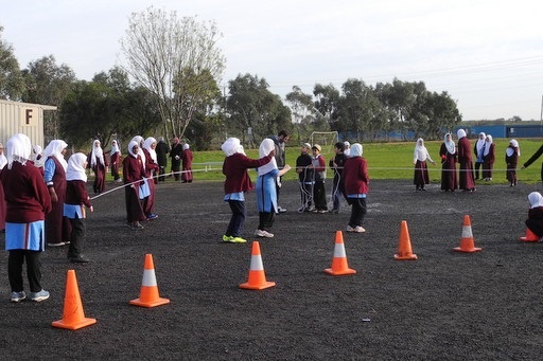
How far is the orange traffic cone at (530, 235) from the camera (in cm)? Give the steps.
Edge pixels: (519, 238), (539, 239)
True size ≈ 34.0 cm
Apparent size = √((539 − 519)² + (239 − 238)²) = 20 px
Focal length ≈ 640 px
Distance from the camera = focal length × true size / apparent size = 640 × 34.0 / 20 = 1088.0 cm
